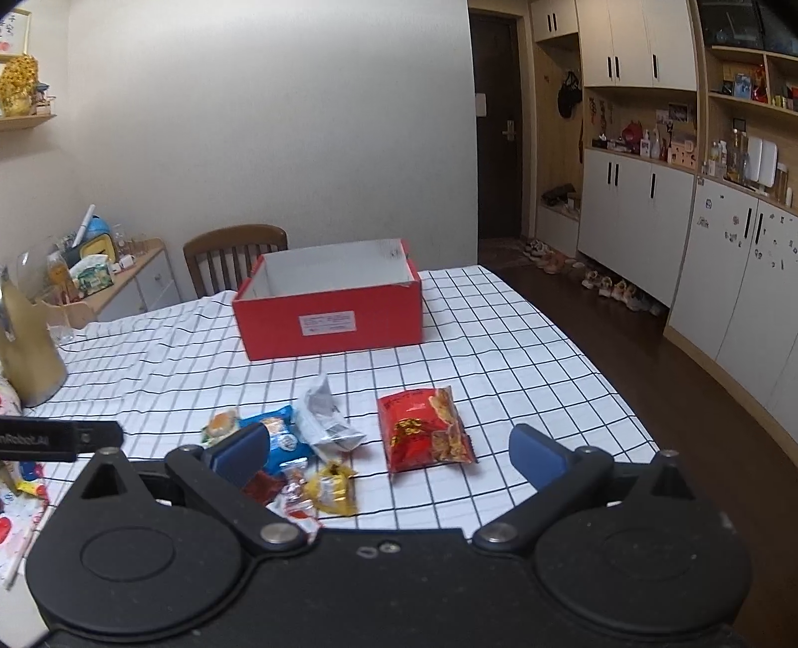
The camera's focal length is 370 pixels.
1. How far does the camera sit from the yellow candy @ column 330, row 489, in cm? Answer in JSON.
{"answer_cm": 31.8}
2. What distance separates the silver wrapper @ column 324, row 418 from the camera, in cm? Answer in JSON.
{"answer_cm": 41.7}
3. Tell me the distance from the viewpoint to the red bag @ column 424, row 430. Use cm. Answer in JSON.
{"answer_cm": 36.3}
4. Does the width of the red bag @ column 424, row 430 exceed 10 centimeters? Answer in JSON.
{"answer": false}
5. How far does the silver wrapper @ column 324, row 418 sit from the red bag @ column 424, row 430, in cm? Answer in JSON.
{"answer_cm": 12.2}
